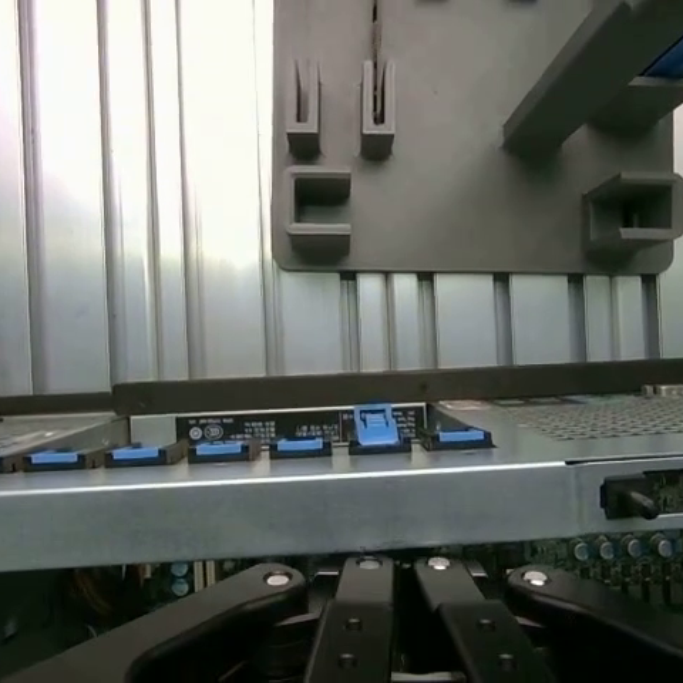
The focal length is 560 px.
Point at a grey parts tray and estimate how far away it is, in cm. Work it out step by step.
Position in the image: (409, 100)
Endpoints: (275, 134), (672, 137)
Apparent span = √((672 − 275)² + (137 − 134)²) = 397 px
Physical span ≈ 20.8 cm
Distance from the camera = focal length × physical span / apparent span = 560 × 20.8 / 397 = 29.3 cm
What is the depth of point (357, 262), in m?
0.285
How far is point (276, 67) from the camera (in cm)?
28.4
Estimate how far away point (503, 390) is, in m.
0.273
